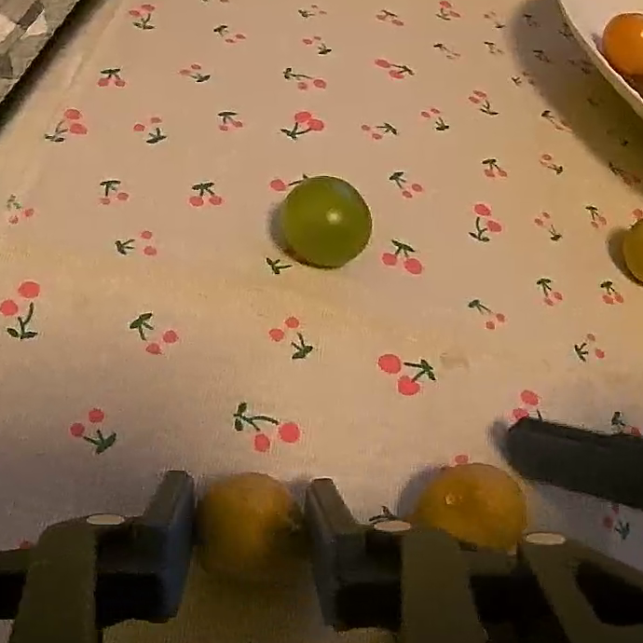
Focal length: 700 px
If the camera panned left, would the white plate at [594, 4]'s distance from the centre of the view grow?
yes
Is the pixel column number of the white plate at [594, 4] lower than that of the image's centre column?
no
